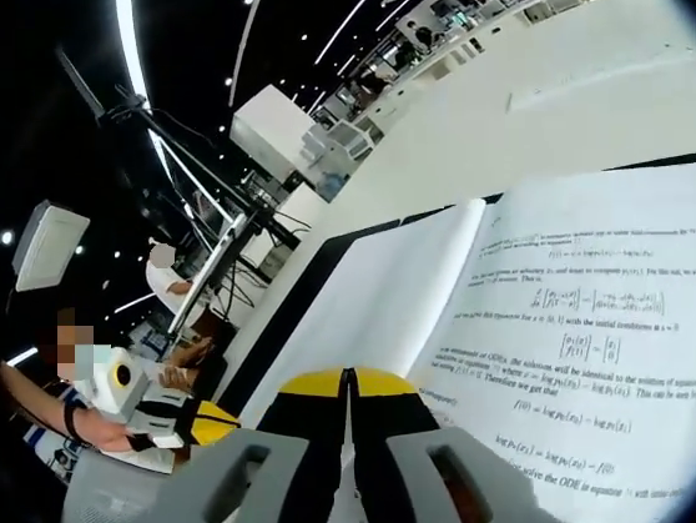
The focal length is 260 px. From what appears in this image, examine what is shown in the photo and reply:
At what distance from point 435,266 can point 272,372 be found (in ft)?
0.62

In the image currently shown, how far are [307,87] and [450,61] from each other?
339.7 cm

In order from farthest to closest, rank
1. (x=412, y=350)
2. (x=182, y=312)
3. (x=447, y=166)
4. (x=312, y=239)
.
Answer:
(x=312, y=239)
(x=182, y=312)
(x=447, y=166)
(x=412, y=350)

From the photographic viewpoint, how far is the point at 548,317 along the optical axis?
7.3 cm

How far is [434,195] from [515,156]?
0.09 meters

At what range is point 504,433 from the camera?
59 millimetres

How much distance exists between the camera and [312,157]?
12.626 feet

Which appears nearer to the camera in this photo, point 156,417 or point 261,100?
point 156,417

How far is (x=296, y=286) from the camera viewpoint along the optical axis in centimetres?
37.6

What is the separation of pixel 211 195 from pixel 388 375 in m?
0.46

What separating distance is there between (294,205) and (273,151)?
8.041ft

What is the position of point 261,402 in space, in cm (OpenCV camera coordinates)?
(-8.1, 13.3, 21.3)

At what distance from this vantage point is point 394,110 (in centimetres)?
226.3

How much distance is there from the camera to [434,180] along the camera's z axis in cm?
25.0

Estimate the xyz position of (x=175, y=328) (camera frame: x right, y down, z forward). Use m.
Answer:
(-0.310, 0.123, 0.390)

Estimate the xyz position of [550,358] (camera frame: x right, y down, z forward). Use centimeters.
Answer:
(6.7, 3.3, 6.4)

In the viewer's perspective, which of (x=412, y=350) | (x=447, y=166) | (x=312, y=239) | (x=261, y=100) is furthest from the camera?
(x=261, y=100)

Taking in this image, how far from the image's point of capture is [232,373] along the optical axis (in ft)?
1.12

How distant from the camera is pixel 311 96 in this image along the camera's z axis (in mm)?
4567

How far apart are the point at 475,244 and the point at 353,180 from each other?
48.5cm

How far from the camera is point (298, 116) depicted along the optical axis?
403.8 cm

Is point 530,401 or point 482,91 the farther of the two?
point 482,91

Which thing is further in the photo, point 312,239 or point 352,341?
point 312,239
